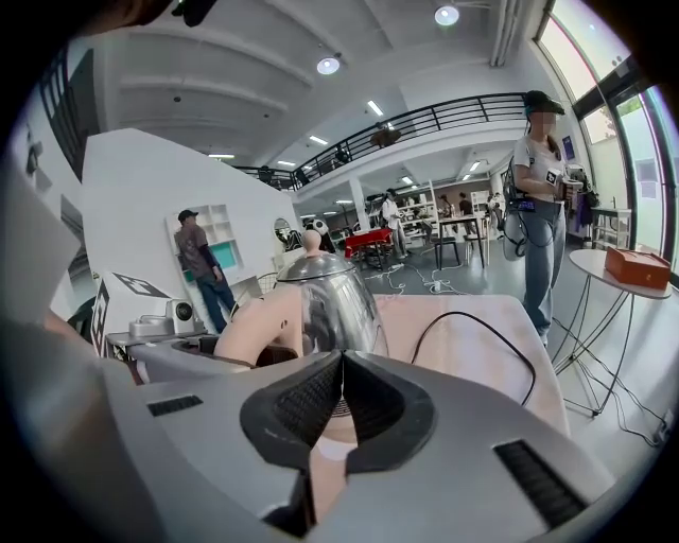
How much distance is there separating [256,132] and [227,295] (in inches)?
203.51

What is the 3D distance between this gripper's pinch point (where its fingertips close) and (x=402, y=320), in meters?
0.309

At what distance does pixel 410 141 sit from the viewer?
3027mm

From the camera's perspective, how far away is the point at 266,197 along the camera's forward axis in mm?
2991

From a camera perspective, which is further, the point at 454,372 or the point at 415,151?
the point at 415,151

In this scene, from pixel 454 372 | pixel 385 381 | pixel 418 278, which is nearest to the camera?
pixel 385 381

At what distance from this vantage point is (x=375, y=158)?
3.586m

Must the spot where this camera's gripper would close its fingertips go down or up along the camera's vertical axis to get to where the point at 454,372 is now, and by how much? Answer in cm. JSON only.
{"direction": "down", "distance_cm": 10.4}

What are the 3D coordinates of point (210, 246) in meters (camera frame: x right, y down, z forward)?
(-2.033, -0.384, 2.064)

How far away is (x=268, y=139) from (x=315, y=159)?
67.85 inches

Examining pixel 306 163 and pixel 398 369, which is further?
pixel 306 163

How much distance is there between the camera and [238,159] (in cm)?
445.0

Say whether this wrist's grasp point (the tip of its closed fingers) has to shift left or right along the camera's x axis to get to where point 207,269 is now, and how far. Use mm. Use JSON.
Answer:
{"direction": "left", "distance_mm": 1537}

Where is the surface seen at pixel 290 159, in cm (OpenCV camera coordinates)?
(-187.5, -406.2, 498.4)

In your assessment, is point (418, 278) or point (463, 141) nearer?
point (418, 278)

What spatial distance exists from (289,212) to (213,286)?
2503mm

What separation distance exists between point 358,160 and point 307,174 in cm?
217.7

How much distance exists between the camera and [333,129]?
4.025 metres

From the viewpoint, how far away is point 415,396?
5.0cm

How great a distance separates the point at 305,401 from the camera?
0.064m

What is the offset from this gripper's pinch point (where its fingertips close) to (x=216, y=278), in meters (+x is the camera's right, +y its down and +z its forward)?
(-1.448, 0.029, 1.486)

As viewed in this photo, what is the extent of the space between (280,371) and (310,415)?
0.029m

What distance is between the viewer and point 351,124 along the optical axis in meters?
3.788

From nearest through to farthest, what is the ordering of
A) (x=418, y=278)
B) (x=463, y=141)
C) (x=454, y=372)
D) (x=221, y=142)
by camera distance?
1. (x=454, y=372)
2. (x=418, y=278)
3. (x=463, y=141)
4. (x=221, y=142)

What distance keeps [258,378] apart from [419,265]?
9.848ft

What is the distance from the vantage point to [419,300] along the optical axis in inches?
16.99

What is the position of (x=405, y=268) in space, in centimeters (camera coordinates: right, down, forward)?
(115.1, -4.4, 276.9)
